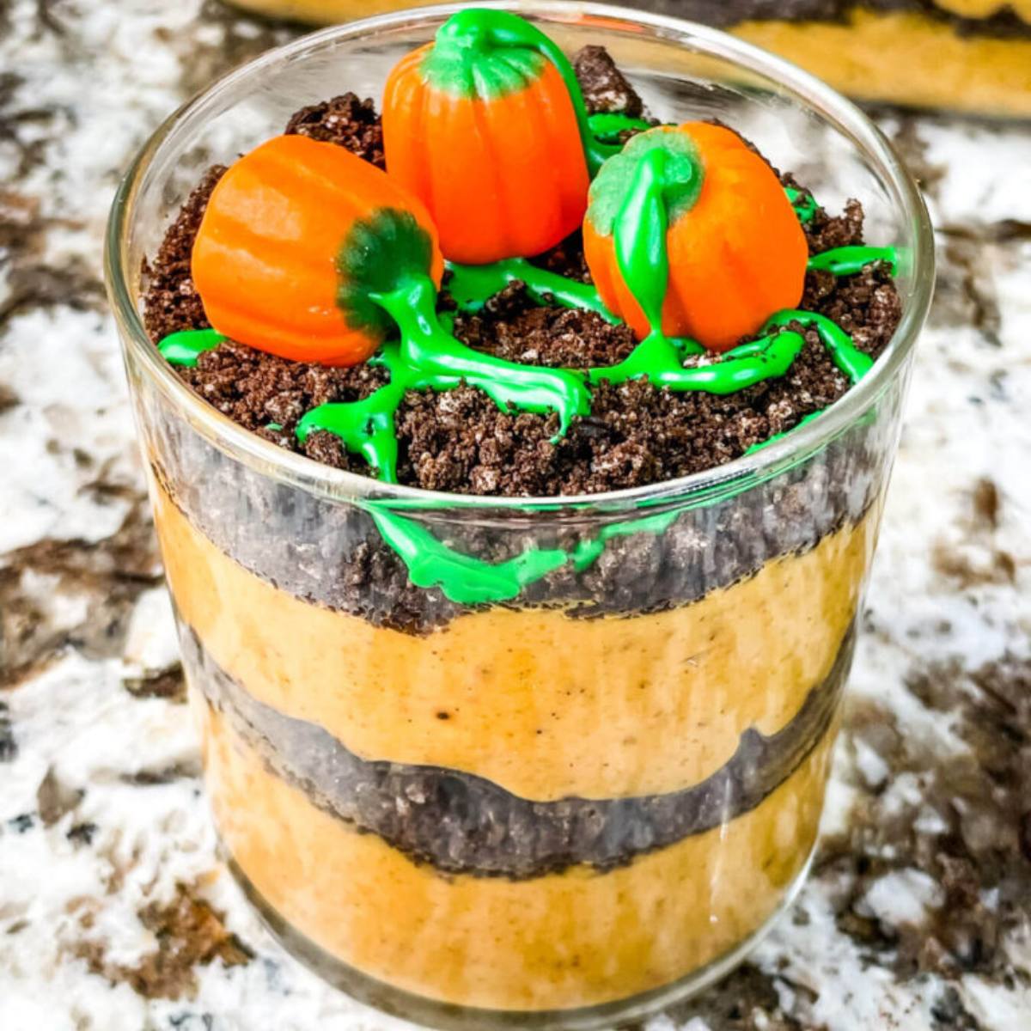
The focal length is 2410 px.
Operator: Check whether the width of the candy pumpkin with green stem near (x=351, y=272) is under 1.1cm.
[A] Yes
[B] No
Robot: [B] No
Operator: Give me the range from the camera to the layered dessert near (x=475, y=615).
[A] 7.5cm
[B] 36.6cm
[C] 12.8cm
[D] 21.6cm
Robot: [D] 21.6cm
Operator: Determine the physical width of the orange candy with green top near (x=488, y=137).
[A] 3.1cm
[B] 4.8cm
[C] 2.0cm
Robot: [C] 2.0cm
